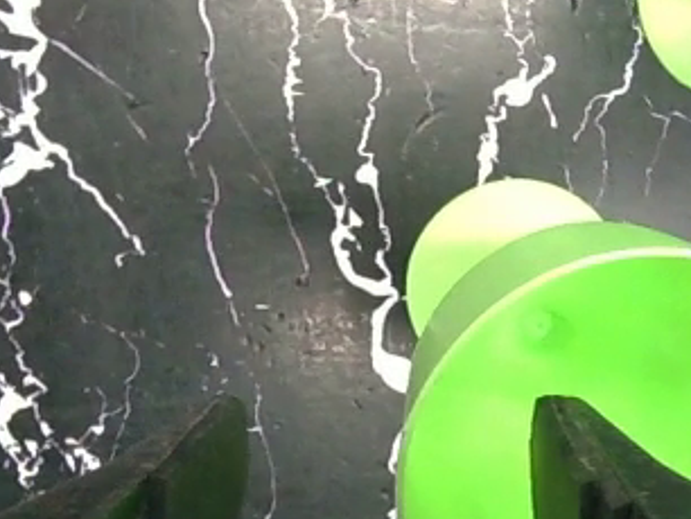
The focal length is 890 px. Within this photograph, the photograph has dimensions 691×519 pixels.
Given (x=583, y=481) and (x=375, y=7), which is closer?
(x=583, y=481)

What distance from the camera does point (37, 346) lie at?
0.311 m

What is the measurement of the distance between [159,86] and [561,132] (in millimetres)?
130

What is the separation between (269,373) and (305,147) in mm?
78

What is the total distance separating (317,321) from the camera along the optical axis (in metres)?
0.305

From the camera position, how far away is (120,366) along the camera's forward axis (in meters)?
0.311

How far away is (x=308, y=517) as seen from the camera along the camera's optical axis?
1.045 ft

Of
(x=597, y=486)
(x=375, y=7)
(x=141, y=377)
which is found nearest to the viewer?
(x=597, y=486)

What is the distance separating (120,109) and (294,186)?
0.197 ft

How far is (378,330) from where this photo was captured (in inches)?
12.00

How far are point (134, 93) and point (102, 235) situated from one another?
48mm

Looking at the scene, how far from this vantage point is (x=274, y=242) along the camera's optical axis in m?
0.301

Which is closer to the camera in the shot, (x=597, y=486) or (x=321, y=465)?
(x=597, y=486)

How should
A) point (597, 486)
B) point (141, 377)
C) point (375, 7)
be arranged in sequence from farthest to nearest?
point (141, 377)
point (375, 7)
point (597, 486)

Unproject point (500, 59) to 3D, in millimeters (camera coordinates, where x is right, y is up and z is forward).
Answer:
(50, 64, 287)

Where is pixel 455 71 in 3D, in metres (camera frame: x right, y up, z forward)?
(0.036, 0.061, 0.288)

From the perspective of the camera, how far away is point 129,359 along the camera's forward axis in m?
0.310

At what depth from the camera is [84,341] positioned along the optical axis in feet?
1.017

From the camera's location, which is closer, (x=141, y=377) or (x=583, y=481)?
(x=583, y=481)

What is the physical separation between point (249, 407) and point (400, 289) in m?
0.067

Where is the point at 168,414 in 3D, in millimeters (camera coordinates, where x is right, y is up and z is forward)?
(-61, -54, 314)

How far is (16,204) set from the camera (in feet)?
0.994
